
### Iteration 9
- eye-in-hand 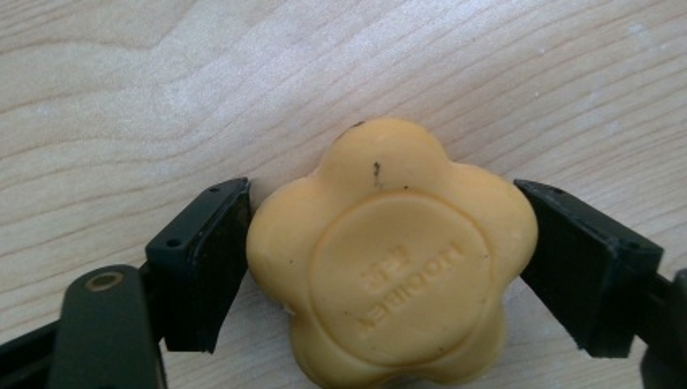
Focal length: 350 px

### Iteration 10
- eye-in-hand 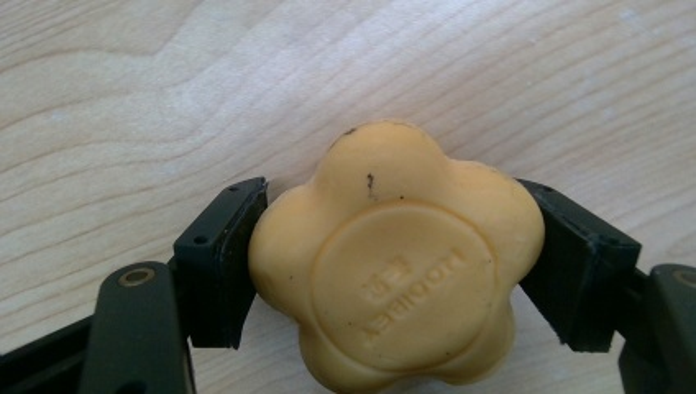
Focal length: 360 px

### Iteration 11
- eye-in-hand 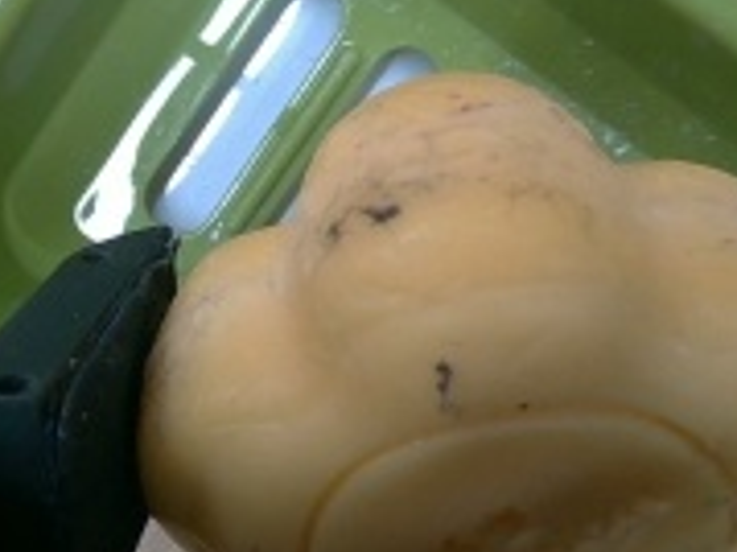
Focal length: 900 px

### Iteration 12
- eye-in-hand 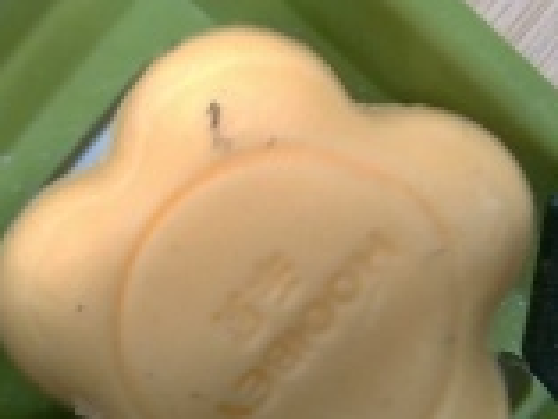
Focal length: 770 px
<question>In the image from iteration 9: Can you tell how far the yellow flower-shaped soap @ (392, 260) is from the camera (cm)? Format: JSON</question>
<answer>{"answer_cm": 6.6}</answer>
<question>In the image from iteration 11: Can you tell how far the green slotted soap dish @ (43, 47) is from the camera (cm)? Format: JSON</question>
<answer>{"answer_cm": 11.3}</answer>
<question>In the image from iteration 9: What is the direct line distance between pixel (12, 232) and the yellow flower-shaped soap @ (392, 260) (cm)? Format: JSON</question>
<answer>{"answer_cm": 11.4}</answer>
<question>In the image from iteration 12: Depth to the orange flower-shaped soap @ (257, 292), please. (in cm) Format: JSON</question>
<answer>{"answer_cm": 7.1}</answer>
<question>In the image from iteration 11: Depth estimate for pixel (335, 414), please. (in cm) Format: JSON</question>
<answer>{"answer_cm": 6.3}</answer>
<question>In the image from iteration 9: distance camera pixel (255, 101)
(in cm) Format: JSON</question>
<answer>{"answer_cm": 9.9}</answer>
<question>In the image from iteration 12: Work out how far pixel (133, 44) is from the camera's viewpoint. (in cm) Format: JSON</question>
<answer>{"answer_cm": 11.5}</answer>
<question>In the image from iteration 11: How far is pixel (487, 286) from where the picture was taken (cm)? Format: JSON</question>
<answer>{"answer_cm": 5.8}</answer>
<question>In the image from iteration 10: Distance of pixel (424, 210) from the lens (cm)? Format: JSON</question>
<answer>{"answer_cm": 6.3}</answer>
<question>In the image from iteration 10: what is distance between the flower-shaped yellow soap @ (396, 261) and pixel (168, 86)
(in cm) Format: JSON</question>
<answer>{"answer_cm": 8.5}</answer>
